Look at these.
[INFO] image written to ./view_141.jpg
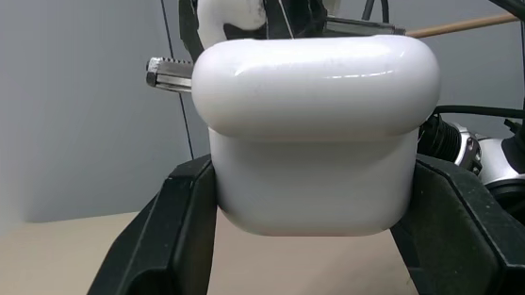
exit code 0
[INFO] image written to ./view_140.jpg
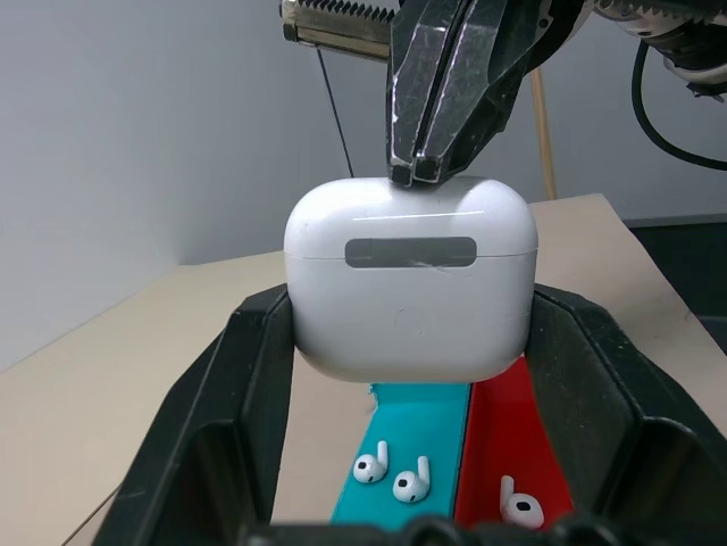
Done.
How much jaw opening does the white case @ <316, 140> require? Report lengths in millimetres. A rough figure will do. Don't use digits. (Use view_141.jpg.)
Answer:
Forty-seven millimetres
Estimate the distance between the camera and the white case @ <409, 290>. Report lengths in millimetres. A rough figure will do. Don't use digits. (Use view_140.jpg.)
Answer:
Eighty-seven millimetres
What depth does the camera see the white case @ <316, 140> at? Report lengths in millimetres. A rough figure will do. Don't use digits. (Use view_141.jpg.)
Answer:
Seventy-seven millimetres
